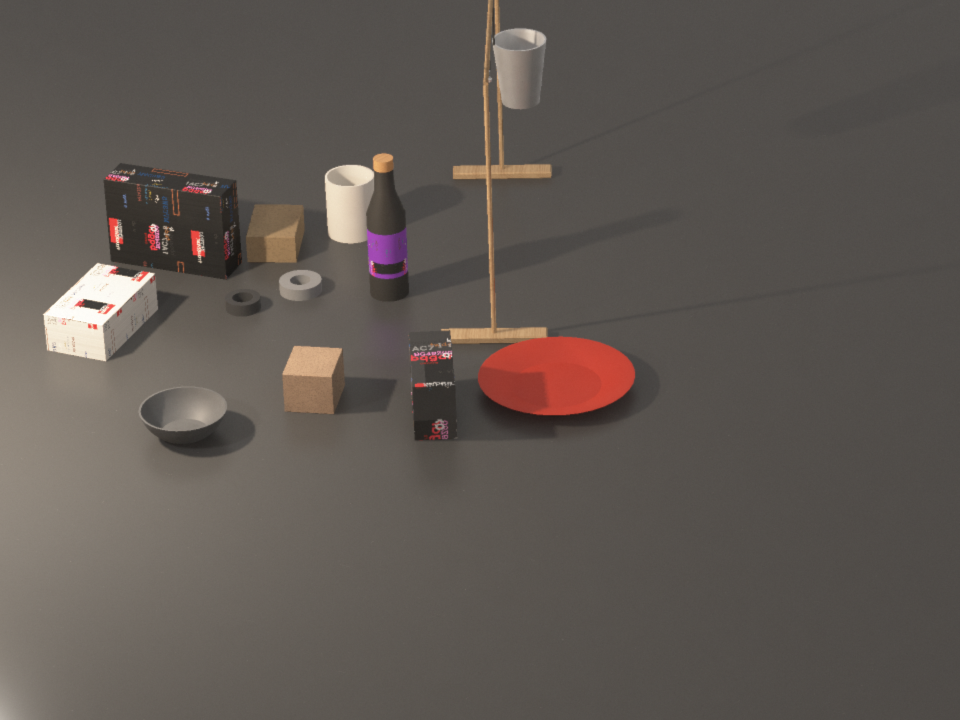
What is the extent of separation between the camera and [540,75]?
5748 millimetres

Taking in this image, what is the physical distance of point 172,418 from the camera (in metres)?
5.374

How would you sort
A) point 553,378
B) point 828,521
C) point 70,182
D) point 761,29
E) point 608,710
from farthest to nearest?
point 761,29
point 70,182
point 553,378
point 828,521
point 608,710

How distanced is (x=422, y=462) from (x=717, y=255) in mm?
750

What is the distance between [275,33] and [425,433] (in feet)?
4.737

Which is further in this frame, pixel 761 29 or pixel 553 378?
pixel 761 29

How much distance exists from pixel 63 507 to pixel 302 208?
86.5 cm

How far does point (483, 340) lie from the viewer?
5.547 meters

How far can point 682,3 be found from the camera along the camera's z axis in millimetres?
6604

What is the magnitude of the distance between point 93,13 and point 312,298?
3.854 feet

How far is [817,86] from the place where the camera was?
20.636ft

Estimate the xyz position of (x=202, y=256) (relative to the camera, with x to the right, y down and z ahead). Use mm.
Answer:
(-431, -161, 5748)

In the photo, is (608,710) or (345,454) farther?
(345,454)

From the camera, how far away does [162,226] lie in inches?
226.29

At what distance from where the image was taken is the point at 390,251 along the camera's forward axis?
5633mm

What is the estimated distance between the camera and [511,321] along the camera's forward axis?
5609 millimetres

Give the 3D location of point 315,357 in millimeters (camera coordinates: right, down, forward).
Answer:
(-240, -4, 5403)

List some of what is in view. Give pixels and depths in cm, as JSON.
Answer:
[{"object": "box", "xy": [101, 312], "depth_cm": 554.2}]
